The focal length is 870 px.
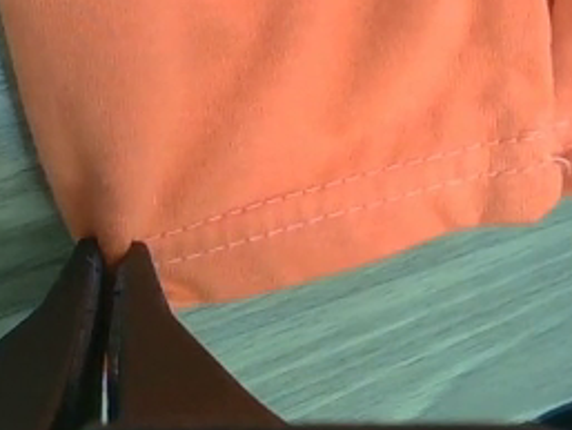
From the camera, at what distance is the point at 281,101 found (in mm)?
147

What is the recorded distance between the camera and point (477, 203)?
185mm

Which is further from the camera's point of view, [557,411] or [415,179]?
[557,411]

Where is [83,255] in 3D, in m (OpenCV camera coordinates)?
(-0.031, 0.006, 0.132)

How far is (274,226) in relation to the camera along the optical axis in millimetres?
160

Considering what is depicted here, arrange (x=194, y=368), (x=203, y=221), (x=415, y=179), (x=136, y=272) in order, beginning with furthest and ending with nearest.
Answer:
(x=415, y=179) > (x=203, y=221) > (x=136, y=272) > (x=194, y=368)

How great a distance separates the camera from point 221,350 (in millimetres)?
179

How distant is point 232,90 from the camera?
0.463ft

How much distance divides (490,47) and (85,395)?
114 mm

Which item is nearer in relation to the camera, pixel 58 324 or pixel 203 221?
pixel 58 324

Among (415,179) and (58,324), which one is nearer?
(58,324)

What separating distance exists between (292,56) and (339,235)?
0.04 metres

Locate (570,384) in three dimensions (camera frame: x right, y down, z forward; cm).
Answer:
(7.6, 4.5, 25.3)

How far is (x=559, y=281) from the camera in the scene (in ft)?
0.74

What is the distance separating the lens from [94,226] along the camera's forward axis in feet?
0.46

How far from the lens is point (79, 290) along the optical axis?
0.12 metres

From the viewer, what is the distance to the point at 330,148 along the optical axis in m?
0.16

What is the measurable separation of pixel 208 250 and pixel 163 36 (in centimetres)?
4.2

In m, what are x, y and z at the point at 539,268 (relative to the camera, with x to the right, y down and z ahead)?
(0.059, 0.012, 0.220)

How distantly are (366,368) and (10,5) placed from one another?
12.1 cm

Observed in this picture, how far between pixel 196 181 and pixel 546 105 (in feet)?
0.26

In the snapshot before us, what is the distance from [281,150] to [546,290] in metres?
0.10

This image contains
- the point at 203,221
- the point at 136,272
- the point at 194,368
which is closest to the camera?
the point at 194,368
